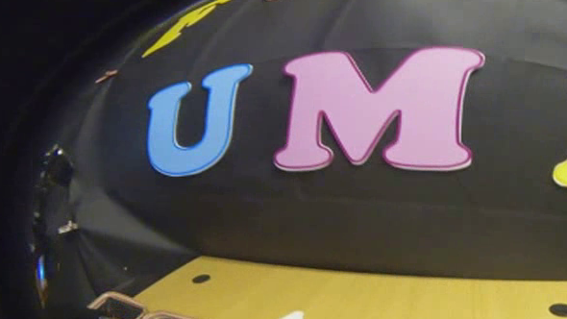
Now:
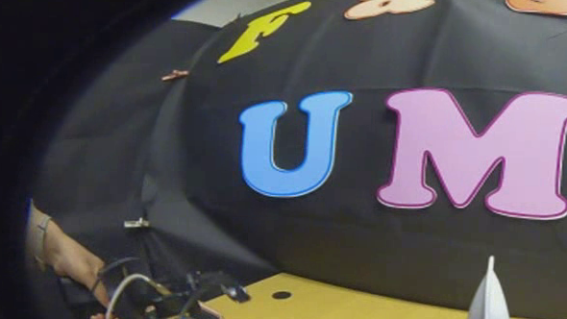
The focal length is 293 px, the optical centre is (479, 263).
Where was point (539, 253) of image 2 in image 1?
[447, 207]
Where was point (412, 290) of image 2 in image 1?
[322, 258]
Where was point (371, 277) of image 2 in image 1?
[282, 250]
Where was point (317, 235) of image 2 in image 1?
[230, 215]
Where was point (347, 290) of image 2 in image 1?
[262, 267]
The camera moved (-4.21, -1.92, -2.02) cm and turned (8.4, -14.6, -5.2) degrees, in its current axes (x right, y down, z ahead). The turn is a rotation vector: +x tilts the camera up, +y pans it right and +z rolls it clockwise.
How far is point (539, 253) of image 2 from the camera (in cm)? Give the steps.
Match in image 1: (447, 207)
Lens distortion: too large to triangulate
Depth by eye ≈ 60.3 cm
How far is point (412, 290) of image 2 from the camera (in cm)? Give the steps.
Match in image 1: (322, 258)
Lens distortion: too large to triangulate
Depth by eye ≈ 69.5 cm
